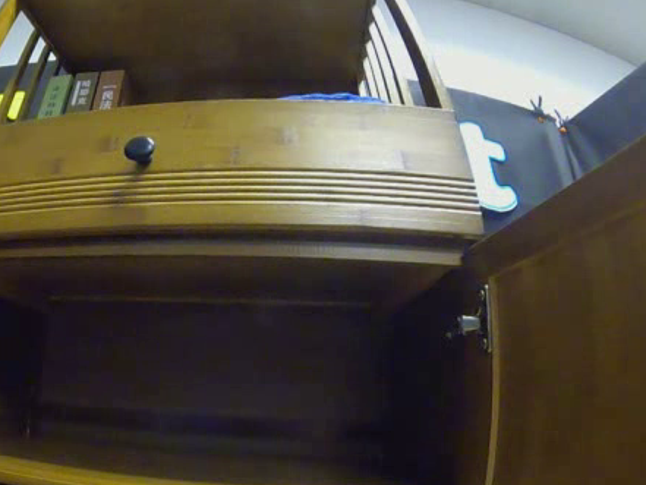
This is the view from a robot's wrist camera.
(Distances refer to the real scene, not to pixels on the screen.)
<question>what is distance between pixel x=176, y=375 and pixel x=232, y=484</question>
<answer>29.7 cm.</answer>
<question>what is distance of pixel x=49, y=374 to the camera</question>
<answer>59.6 cm.</answer>
<question>Give me the direct distance from pixel x=489, y=474 to pixel x=390, y=260.</question>
<answer>20.0 cm.</answer>
<question>distance camera pixel x=176, y=375</question>
<answer>62.2 cm.</answer>
<question>Pixel x=136, y=198 is how far from the camera?</question>
<answer>37.3 cm.</answer>
